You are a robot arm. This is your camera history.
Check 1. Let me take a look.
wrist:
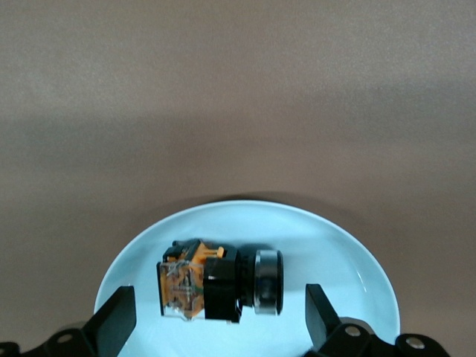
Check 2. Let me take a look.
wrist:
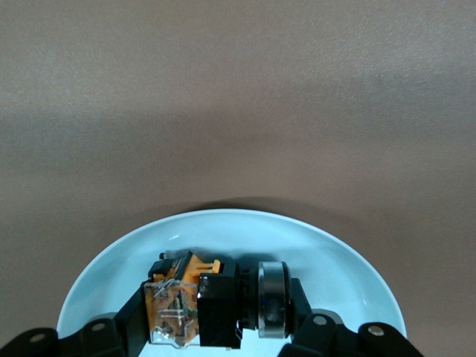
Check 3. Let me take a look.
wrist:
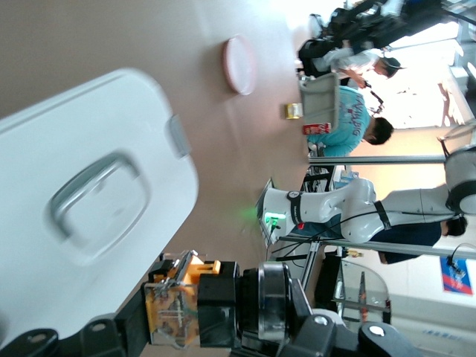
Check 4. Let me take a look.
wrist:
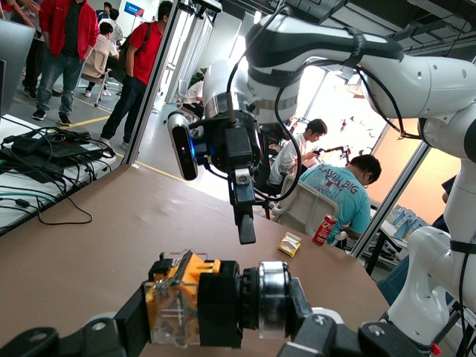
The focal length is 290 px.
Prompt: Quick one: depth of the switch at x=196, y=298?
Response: 12.6 cm.

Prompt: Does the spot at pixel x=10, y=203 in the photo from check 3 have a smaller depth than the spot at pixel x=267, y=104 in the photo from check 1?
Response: No.

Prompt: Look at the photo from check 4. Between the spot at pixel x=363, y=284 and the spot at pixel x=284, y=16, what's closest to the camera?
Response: The spot at pixel x=284, y=16.

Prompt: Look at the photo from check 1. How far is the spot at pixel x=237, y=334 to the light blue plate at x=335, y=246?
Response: 9.0 cm.

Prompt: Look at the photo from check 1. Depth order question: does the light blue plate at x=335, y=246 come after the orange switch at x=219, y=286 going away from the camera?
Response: Yes.

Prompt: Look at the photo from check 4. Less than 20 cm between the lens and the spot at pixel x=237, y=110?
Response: No.

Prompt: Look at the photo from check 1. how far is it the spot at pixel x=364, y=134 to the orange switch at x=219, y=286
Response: 11.1 cm.

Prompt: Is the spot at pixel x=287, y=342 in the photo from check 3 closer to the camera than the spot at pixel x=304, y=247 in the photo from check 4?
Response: Yes.

